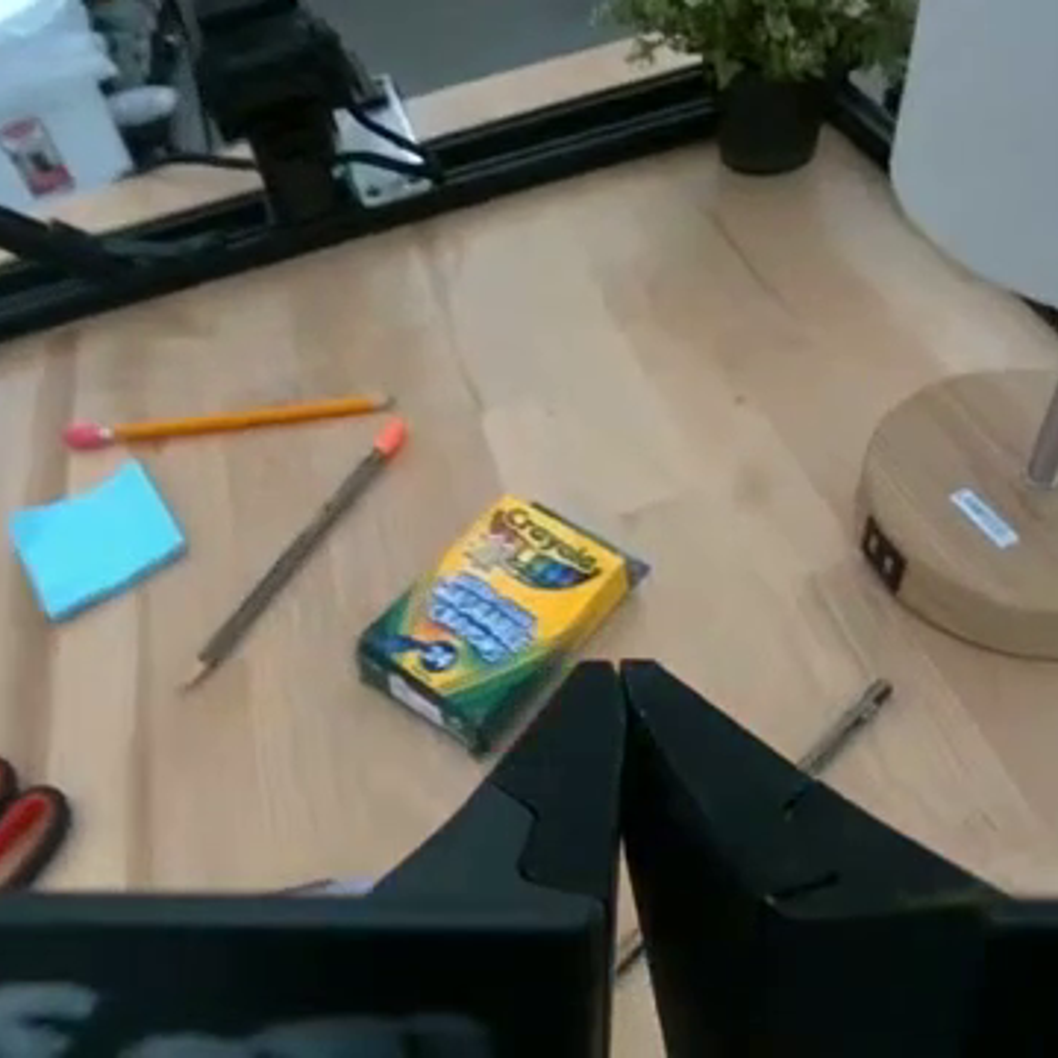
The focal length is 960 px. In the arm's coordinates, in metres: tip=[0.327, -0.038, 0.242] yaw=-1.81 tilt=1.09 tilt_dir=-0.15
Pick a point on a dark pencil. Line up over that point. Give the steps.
Dark pencil: at (386, 442)
Where the gripper would land: below the picture
Offset right in the picture ≈ -0.122 m
Offset up in the picture ≈ 0.315 m
Picture right, in the arm's axes = (cos(yaw), sin(yaw)) = (cos(-1.81), sin(-1.81)) = (-0.237, -0.972)
Picture up, in the arm's axes = (-sin(yaw), cos(yaw)) = (0.972, -0.237)
Move = offset right × picture right + offset up × picture up = -0.122 × (-0.237, -0.972) + 0.315 × (0.972, -0.237) = (0.335, 0.044) m
Target = tip + move = (0.327, -0.038) + (0.335, 0.044) = (0.662, 0.006) m
Distance to move = √(0.335² + 0.044²) = 0.338 m
Lined up to begin with (within 0.02 m)? 0.338 ≥ 0.02, so no
